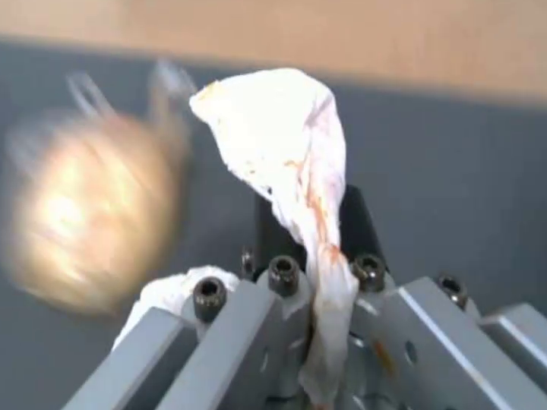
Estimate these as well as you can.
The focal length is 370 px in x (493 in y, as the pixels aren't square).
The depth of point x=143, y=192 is 0.164 meters.
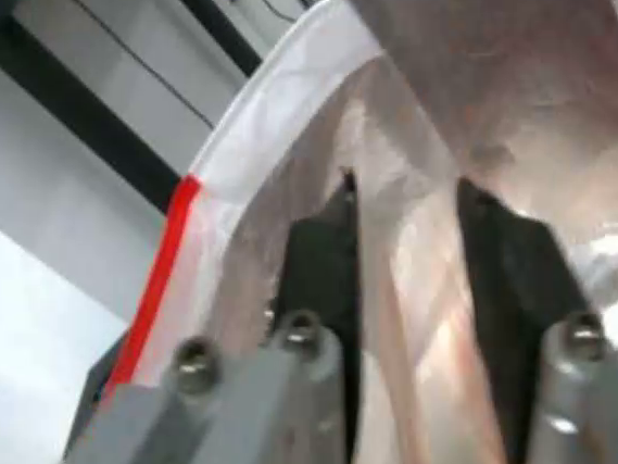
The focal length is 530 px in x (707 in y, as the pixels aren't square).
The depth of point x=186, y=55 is 1.235 meters.
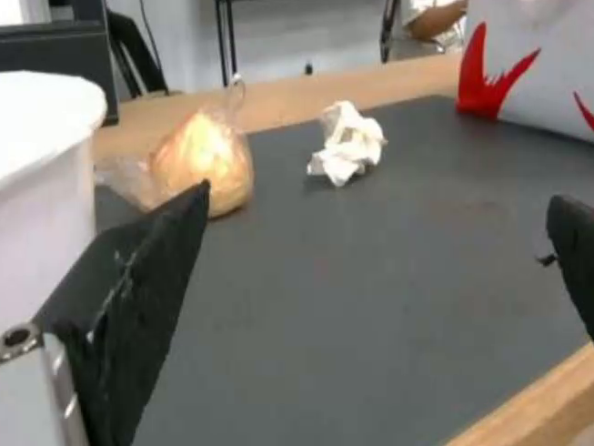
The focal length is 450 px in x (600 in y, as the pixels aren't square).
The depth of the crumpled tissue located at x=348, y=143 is 0.389 meters.
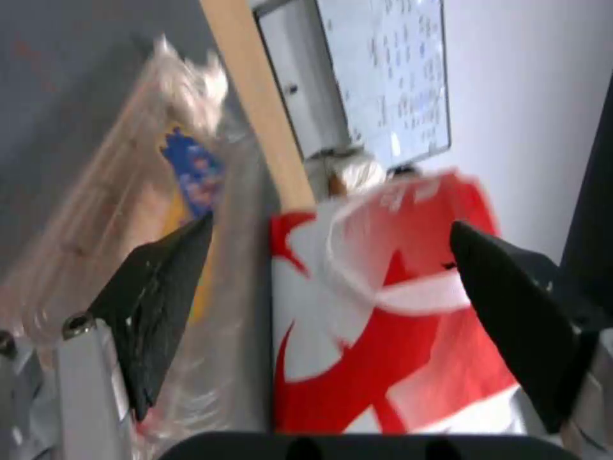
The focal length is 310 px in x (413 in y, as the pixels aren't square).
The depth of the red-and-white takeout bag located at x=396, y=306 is 0.285 meters.
